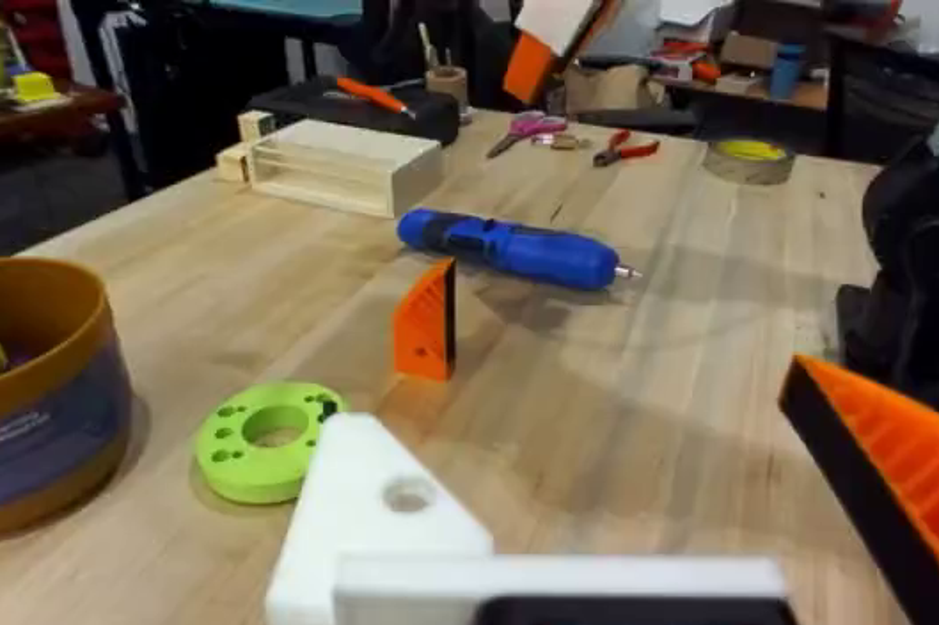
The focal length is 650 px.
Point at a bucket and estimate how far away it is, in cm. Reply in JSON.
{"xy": [15, 391], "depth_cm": 29.3}
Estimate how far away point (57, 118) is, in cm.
132.5
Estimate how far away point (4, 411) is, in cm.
29.4
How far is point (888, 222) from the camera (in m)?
0.383
